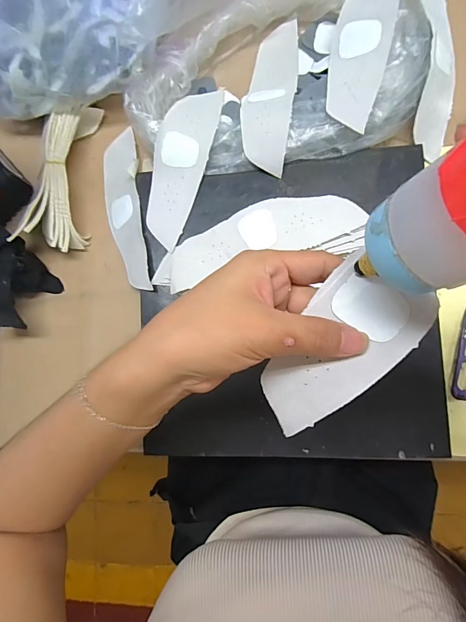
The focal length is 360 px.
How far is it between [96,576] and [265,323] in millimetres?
1334

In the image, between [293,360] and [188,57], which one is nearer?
[293,360]

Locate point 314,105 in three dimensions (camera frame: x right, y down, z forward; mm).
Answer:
(82, -207, 363)

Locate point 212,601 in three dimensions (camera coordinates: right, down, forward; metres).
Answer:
(-0.013, 0.188, 0.227)

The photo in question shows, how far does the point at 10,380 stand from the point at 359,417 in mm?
396

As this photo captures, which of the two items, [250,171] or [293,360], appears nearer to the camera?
[293,360]

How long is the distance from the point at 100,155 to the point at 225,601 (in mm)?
455

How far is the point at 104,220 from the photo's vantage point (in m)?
0.426

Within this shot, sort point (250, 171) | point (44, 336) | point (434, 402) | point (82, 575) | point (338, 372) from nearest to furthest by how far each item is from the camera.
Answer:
point (338, 372), point (434, 402), point (250, 171), point (44, 336), point (82, 575)

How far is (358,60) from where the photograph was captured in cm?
36.0

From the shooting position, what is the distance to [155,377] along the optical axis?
180mm

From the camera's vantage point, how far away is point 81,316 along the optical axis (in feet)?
1.360

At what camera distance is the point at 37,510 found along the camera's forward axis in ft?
0.806

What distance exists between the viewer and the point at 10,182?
0.407 m

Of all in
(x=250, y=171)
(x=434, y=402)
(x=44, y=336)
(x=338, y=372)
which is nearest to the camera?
(x=338, y=372)

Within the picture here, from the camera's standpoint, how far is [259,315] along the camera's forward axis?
175 mm

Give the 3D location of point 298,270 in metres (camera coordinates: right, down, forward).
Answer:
(0.036, -0.022, 0.194)

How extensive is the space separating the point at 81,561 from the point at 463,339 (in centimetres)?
129.4

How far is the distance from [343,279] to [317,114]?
24.2 centimetres

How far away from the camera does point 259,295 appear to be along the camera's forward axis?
0.187 metres

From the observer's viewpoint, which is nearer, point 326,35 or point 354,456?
point 354,456

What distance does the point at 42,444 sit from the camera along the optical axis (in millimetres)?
220

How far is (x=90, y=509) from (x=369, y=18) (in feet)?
4.438
